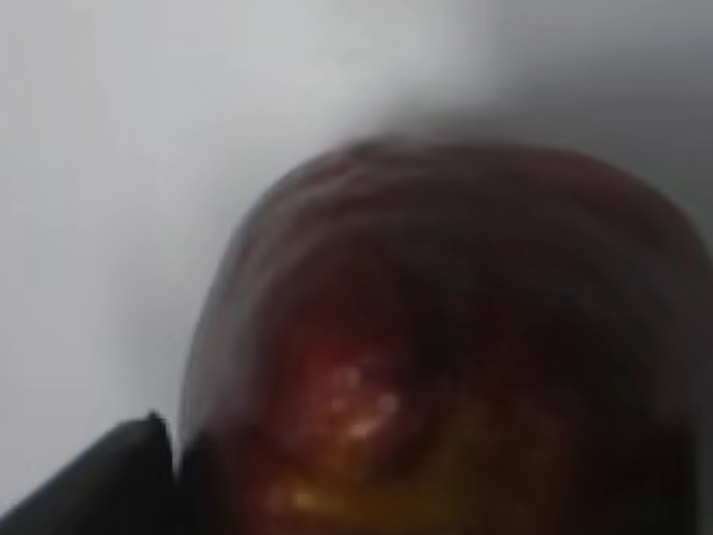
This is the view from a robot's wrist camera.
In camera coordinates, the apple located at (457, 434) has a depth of ninety-two millimetres.
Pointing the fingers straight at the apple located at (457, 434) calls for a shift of one millimetre to the left and twenty-three millimetres up.
